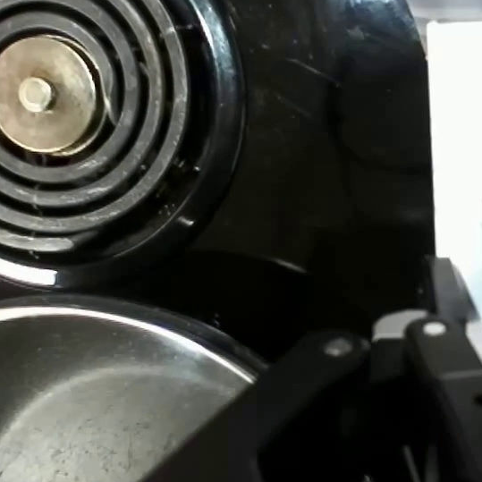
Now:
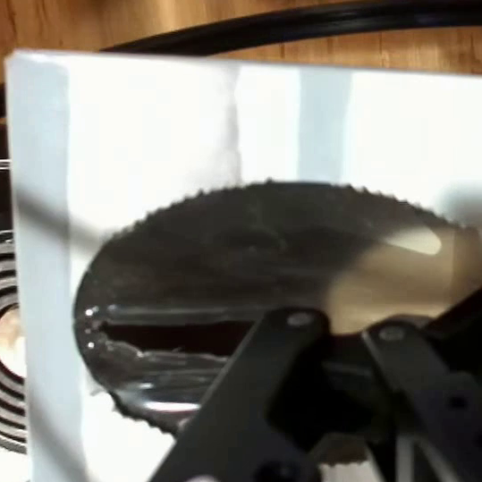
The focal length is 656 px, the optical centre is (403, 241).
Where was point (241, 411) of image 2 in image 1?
on the gripper
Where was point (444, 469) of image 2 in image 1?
on the gripper
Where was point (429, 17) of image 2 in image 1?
out of view
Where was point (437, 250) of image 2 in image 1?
out of view
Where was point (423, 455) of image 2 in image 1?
on the gripper
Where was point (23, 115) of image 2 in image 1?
out of view
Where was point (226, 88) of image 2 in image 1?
out of view
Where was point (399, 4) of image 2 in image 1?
out of view
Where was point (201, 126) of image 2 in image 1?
out of view
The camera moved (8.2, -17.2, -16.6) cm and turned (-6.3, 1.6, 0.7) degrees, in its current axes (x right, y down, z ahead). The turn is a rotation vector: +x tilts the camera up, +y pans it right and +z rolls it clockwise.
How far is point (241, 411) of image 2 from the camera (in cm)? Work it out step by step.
In image 1: it moves with the camera, so can't triangulate
Estimated depth ≈ 10.1 cm
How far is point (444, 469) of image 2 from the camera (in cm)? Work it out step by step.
In image 1: it moves with the camera, so can't triangulate
Estimated depth ≈ 8.7 cm
